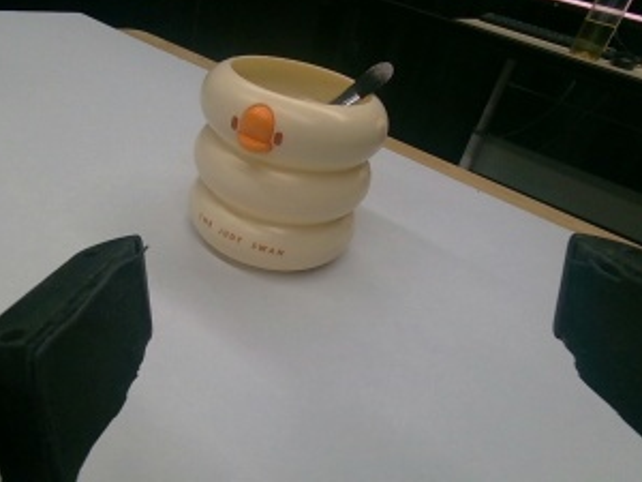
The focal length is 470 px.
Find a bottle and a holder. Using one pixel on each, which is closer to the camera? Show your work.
Bottle: pixel (604, 9), depth ≈ 114.2 cm
Holder: pixel (285, 166), depth ≈ 22.8 cm
Compare the depths: 22.8 < 114.2
Answer: holder
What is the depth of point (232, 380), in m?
0.198
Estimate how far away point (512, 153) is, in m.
1.684
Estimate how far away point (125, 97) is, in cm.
43.8
